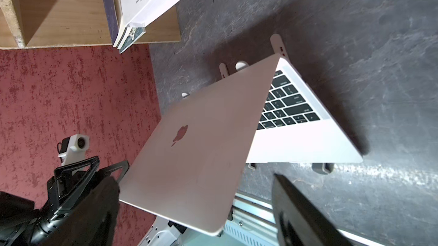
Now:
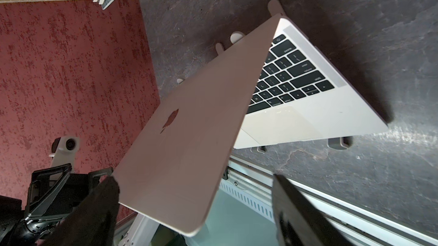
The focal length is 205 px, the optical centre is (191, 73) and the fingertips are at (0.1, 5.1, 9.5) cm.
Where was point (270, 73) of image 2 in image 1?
[268, 99]
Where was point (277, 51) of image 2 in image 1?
[274, 83]
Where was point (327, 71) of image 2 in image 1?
[313, 104]
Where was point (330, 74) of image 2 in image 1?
[316, 106]
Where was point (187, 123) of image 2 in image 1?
[198, 138]
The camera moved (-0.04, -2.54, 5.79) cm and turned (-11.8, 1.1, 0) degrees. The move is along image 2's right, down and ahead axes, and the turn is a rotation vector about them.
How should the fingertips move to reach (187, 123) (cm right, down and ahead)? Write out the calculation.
Same point in image 1: (198, 138)
Lens distortion: small
Without the rotation = (198, 138) rotated by (11.8, -1.1, 0) degrees = (194, 94)
Shift in y = 94 - 123 = -29 px
Pixels from centre = 94 - 73 = 21 px
Depth = (focal length * move down - pixels from centre * move ahead) / shift = (205 * (-2.54) - 21 * 5.79) / (-29) = (-520.7 - 121.59) / (-29) = -642.29 / (-29) = 22.1 cm
Right of the camera: about -0.5 cm
Down from the camera: about 5.1 cm
From the fingertips = (right, down, depth) - fingertips = (-0.5, 5.1, 22.1) - (0.1, 5.1, 9.5) = (-0.6, 0.0, 12.6) cm
Is that point where the fingertips would close? no
